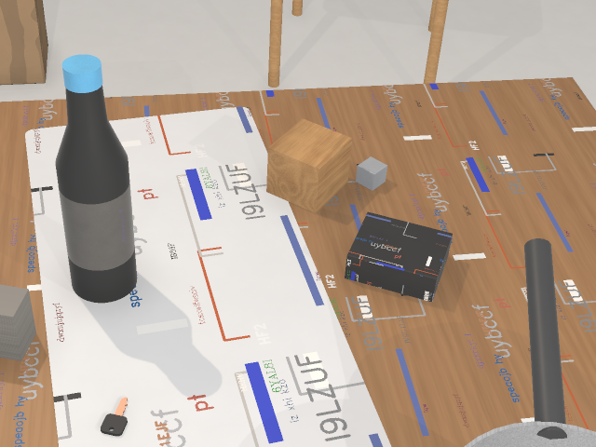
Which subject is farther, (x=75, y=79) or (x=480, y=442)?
(x=75, y=79)

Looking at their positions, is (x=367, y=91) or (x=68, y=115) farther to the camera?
(x=367, y=91)

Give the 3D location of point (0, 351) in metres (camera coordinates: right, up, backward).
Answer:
(-0.252, -0.108, -0.823)

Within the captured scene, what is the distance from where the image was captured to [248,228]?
0.973 m

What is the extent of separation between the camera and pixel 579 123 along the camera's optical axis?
115.1 centimetres

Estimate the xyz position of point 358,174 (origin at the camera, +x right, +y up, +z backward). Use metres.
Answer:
(0.064, 0.052, -1.034)

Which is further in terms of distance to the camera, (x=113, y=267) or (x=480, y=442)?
(x=113, y=267)

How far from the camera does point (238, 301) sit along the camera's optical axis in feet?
2.931

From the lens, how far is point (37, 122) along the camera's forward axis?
109.7 cm

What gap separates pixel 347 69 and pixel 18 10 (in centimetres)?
81.9

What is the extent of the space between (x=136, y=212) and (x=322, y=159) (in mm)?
195

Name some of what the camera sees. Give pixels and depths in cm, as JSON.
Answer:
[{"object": "block", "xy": [308, 165], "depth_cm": 96.5}, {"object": "cube", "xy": [371, 173], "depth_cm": 101.9}]

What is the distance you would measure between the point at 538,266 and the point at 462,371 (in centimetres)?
12.8

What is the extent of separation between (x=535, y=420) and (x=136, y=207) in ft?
1.552

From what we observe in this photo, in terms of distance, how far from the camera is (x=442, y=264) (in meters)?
0.916

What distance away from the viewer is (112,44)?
8.318 feet

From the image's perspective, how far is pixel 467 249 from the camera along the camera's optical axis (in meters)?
0.967

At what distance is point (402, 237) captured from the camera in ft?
3.047
